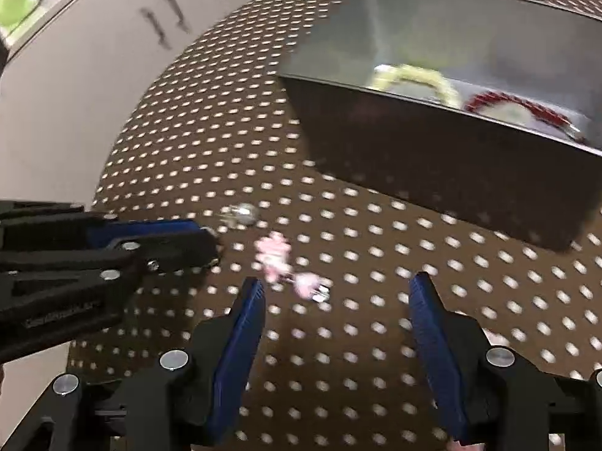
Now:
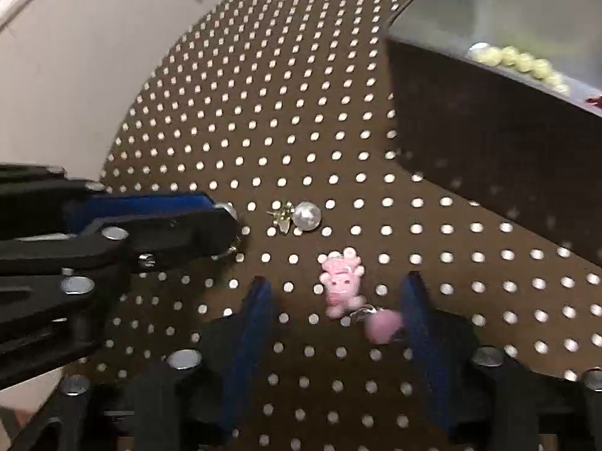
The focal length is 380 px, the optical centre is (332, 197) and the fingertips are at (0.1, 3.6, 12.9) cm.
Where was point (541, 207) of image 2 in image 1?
[428, 188]
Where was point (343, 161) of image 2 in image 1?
[274, 172]
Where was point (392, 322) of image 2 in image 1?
[313, 286]
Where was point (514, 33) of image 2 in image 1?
[409, 52]
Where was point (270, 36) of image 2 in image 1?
[222, 79]
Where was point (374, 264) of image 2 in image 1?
[297, 243]
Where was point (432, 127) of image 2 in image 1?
[333, 139]
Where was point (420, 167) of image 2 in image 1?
[330, 169]
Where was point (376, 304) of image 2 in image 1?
[300, 271]
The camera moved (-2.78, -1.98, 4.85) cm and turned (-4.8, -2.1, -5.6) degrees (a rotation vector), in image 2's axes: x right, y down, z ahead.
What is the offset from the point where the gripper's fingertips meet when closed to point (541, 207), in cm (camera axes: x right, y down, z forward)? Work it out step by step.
Same point in image 1: (428, 188)
Lens distortion: too large to triangulate
Estimated depth ≈ 12.1 cm
Right of the camera ≈ 7.5 cm
Down from the camera ≈ 0.4 cm
Offset = (right, down, depth) - fingertips = (7.5, 0.4, 12.1) - (0.1, 3.6, 12.9) = (7.4, -3.2, -0.8) cm
If I closed now, would that point be between the fingertips? no
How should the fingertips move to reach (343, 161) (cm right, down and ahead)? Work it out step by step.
Same point in image 1: (274, 172)
Lens distortion: small
Without the rotation = (274, 172) rotated by (4.8, 2.1, 5.6) degrees = (292, 135)
Disparity in x = 292 - 343 = -51 px
Pixels from centre = 292 - 332 = -40 px
Depth = (focal length * move right - pixels from centre * move ahead) / disparity = (380 * (-2.78) - (-40) * 4.85) / (-51) = (-1056.4 - (-194)) / (-51) = -862.4 / (-51) = 16.9 cm
Right of the camera = (x - centre x) * depth / focal length = (343 - 332) * 16.9 / 380 = 0.5 cm
Down from the camera = (y - centre y) * depth / focal length = (161 - 197) * 16.9 / 380 = -1.6 cm
Offset = (right, down, depth) - fingertips = (0.5, -1.6, 16.9) - (0.1, 3.6, 12.9) = (0.4, -5.2, 4.0) cm
If I closed now, would that point be between the fingertips? no
